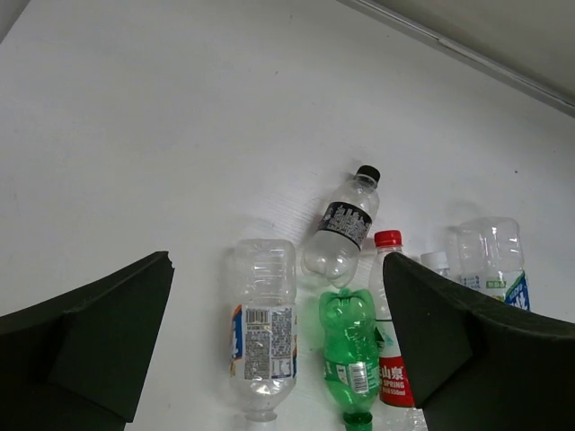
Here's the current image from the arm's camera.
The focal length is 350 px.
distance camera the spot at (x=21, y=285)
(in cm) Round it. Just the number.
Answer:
36
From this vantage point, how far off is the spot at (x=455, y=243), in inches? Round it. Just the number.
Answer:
19
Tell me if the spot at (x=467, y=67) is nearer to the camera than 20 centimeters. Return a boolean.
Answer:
False
